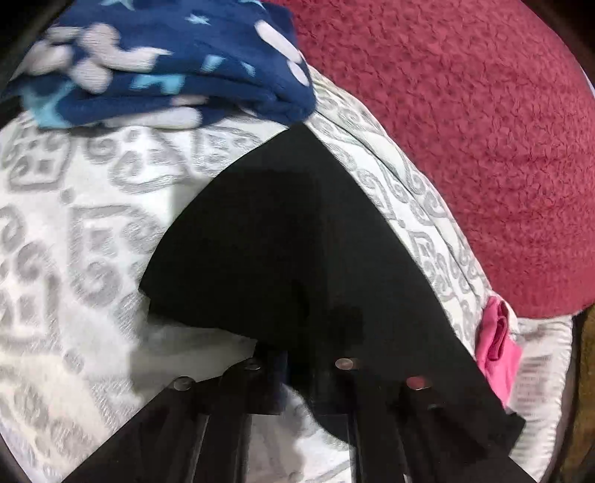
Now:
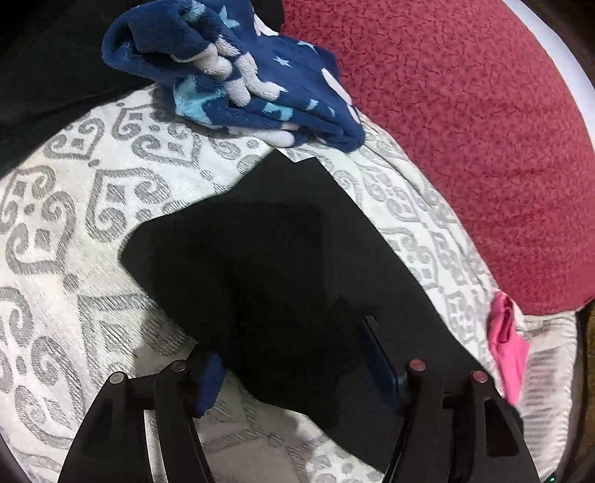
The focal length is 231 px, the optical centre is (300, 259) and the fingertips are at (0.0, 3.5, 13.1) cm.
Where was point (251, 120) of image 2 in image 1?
[116, 105]
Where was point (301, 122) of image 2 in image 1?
[206, 90]
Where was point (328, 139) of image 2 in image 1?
[257, 109]
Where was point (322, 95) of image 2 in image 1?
[239, 49]
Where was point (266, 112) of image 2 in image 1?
[138, 89]
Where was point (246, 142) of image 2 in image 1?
[124, 134]
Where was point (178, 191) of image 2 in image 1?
[30, 231]
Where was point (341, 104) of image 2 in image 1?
[277, 60]
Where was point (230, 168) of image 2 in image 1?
[98, 179]
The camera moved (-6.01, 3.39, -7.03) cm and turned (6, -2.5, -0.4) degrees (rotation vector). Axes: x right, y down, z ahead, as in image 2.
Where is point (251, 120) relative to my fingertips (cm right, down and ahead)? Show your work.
In image 1: (116, 105)
Lens distortion: too large to triangulate
Depth by eye ~ 16.1 cm
Right of the camera ~ -4.0 cm
Down from the camera ~ -11.4 cm
Offset = (right, down, depth) - fingertips = (-4.0, -11.4, 16.1) - (0.0, 3.5, 13.1) = (-4.0, -14.9, 3.0) cm
Between the fingers? no
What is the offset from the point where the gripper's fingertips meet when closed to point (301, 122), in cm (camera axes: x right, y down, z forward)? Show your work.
In image 1: (206, 90)
Lens distortion: too large to triangulate
Depth by eye ~ 19.1 cm
Right of the camera ~ 0.2 cm
Down from the camera ~ -13.1 cm
Offset = (right, down, depth) - fingertips = (0.2, -13.1, 19.1) - (0.0, 3.5, 13.1) = (0.2, -16.6, 6.0) cm
Between the fingers? no
